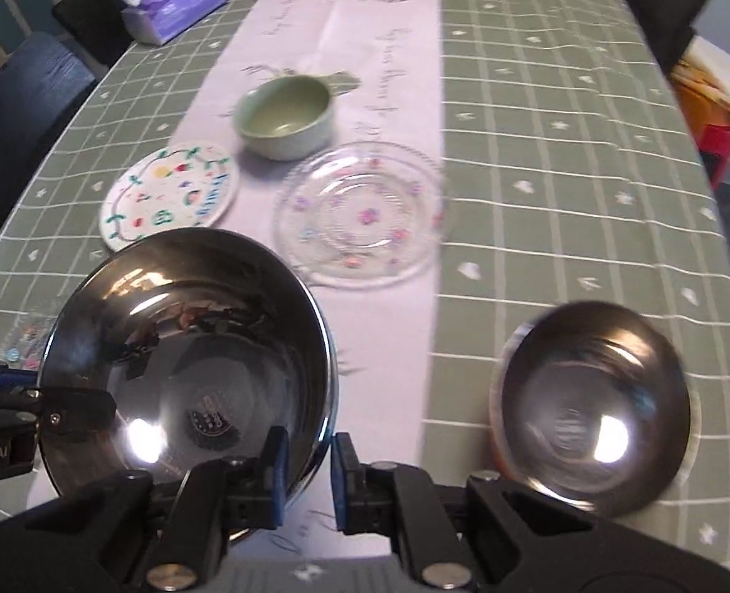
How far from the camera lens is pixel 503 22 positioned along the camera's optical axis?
0.557 m

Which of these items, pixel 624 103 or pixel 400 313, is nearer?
pixel 400 313

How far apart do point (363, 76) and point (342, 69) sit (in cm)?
3.1

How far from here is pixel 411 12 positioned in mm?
583

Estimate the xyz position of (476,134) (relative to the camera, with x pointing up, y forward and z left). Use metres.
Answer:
(0.160, 0.438, -0.112)

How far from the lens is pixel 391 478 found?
94 mm

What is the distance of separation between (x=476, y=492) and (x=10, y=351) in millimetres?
464

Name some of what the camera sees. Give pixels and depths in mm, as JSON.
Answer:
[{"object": "steel bowl", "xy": [193, 360], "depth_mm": 189}]

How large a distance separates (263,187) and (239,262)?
0.277m

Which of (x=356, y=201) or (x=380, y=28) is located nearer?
(x=356, y=201)

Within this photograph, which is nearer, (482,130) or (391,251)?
(391,251)

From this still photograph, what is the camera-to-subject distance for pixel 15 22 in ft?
3.908

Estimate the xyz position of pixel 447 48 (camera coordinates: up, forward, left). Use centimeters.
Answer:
(30.9, 52.4, -10.9)

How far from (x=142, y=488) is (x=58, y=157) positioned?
61.0cm

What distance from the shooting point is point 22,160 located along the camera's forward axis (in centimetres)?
51.1

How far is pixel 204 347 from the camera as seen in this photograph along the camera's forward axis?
0.622 feet

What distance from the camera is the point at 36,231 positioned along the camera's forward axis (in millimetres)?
444

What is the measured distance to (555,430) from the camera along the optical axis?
265mm
